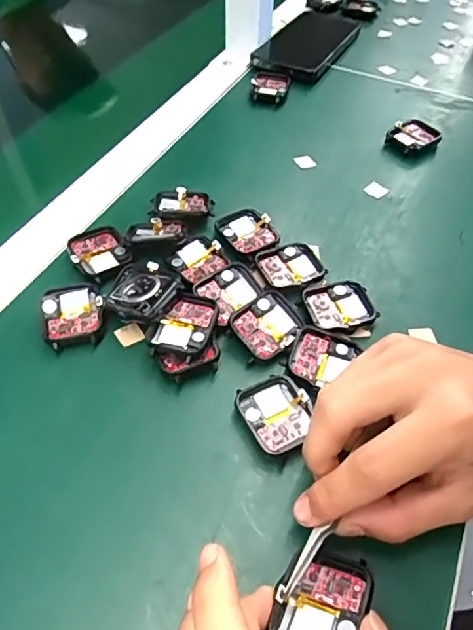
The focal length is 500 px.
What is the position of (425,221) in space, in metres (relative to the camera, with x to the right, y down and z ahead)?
(0.150, -0.074, 0.394)

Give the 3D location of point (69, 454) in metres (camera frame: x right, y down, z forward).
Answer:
(-0.089, 0.074, 0.266)

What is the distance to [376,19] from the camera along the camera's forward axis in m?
0.634

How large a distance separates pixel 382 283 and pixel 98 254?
0.660 feet

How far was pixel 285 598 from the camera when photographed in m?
0.215

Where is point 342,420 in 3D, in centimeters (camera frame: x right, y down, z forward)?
(4.7, 4.6, 21.9)

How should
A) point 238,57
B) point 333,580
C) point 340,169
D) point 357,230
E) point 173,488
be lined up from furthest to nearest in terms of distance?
point 238,57 → point 340,169 → point 357,230 → point 173,488 → point 333,580

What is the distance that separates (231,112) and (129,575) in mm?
398

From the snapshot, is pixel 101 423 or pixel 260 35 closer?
pixel 101 423

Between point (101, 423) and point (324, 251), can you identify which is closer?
point (101, 423)

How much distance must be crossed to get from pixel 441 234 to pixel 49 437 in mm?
311

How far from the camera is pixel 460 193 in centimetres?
42.7

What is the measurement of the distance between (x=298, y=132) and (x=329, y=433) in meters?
0.332

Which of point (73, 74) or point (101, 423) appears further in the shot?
point (73, 74)

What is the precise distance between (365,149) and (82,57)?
104.5 cm

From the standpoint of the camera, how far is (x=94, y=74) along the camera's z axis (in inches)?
49.48

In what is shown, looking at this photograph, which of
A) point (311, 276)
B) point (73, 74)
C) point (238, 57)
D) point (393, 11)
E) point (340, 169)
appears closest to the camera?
point (311, 276)

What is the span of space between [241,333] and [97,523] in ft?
0.430

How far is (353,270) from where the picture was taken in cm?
35.6

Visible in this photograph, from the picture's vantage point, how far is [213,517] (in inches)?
9.76

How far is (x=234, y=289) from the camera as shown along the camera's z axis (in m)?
0.329

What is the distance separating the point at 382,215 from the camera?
396 mm

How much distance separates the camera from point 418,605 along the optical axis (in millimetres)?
231
